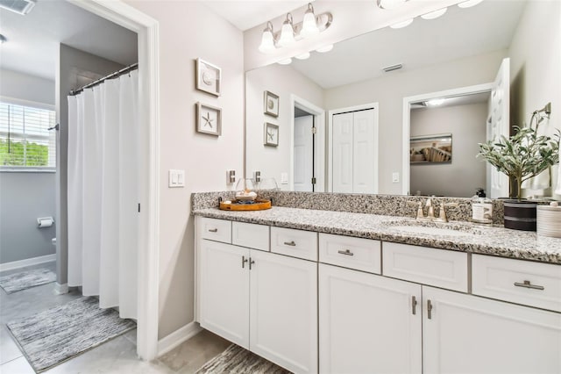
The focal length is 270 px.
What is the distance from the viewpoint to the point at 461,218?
4.75ft

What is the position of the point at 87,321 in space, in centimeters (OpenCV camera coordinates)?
(-149, 104, 205)

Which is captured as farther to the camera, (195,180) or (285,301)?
(195,180)

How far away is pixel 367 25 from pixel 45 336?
3.02m

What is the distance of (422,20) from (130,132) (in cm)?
208

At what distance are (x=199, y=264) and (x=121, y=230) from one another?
2.22ft

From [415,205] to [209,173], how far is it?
143cm

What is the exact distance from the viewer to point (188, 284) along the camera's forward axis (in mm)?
1869

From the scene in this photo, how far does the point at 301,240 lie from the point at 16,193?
3828 millimetres

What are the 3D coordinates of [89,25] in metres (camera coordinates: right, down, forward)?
(-1.61, -1.36, 2.25)

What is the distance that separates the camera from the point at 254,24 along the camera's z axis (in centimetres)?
219

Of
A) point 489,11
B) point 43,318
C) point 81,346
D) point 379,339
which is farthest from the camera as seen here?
point 43,318

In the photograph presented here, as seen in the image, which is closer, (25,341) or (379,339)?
(379,339)

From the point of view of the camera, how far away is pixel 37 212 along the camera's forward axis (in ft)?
11.2

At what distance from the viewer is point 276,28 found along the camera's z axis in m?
2.10

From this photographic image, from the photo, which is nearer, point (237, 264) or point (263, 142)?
point (237, 264)

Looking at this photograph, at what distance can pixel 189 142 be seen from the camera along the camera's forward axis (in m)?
1.86

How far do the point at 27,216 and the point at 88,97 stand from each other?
210 centimetres

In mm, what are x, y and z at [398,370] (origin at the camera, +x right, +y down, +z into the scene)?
(484, 755, 1092)

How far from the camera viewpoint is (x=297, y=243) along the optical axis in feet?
4.51

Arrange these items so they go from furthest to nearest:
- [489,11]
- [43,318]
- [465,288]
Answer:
[43,318] → [489,11] → [465,288]

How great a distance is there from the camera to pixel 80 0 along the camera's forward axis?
134 cm

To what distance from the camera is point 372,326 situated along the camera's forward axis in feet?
3.76
